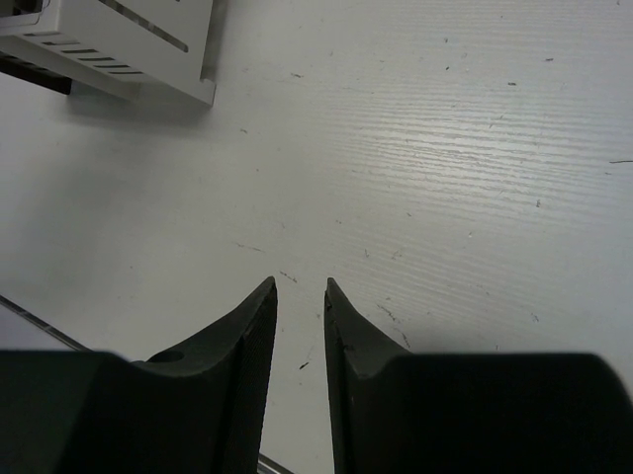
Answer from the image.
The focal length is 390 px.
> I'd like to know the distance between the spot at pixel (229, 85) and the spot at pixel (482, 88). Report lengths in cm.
About 20.1 cm.
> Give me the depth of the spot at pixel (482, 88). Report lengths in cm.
Roughly 23.5 cm from the viewpoint.
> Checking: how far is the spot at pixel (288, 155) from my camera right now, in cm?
It's about 29.8 cm away.
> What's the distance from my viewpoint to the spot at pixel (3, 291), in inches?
Its depth is about 19.0 in.
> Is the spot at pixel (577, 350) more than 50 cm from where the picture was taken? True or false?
false
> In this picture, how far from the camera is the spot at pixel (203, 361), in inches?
The depth is 2.8 in.
